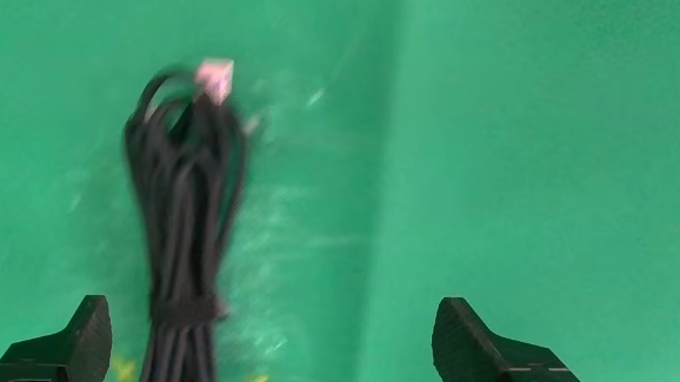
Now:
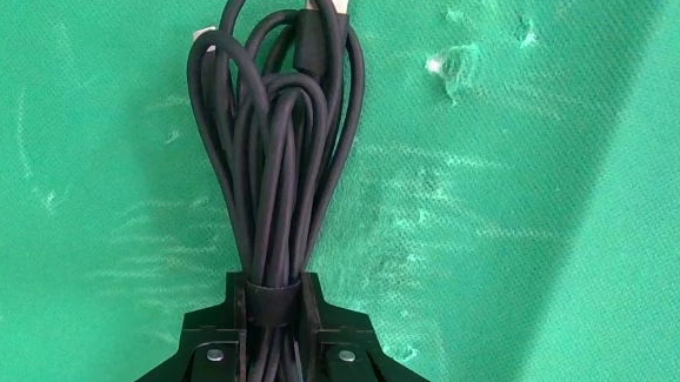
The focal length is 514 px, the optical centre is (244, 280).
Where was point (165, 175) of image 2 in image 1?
[74, 229]
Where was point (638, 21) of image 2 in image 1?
[389, 80]
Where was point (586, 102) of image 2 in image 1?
[366, 141]
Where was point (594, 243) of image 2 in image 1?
[396, 242]
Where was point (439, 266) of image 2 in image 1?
[285, 272]
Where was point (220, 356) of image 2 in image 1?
on the gripper
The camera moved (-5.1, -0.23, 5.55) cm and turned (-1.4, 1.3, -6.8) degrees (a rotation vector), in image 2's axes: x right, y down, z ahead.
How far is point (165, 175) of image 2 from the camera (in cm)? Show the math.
Match in image 1: (74, 229)
Lens distortion: small
Corrected for the turn = (74, 229) rotated by (1.4, -1.3, 6.8) degrees = (69, 195)
Parallax in x = 69 - 165 = -96 px
Pixels from centre = 69 - 244 = -175 px
Depth = (focal length * move right - pixels from centre * move ahead) / parallax = (514 * (-5.1) - (-175) * 5.55) / (-96) = (-2621.4 - (-971.25)) / (-96) = -1650.15 / (-96) = 17.2 cm
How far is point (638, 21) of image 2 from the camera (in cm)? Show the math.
Match in image 1: (389, 80)
Lens distortion: small
Corrected for the turn = (389, 80) rotated by (1.4, -1.3, 6.8) degrees = (401, 85)
Parallax in x = 401 - 638 = -237 px
Pixels from centre = 401 - 244 = 157 px
Depth = (focal length * move right - pixels from centre * move ahead) / parallax = (514 * (-5.1) - 157 * 5.55) / (-237) = (-2621.4 - 871.35) / (-237) = -3492.75 / (-237) = 14.7 cm
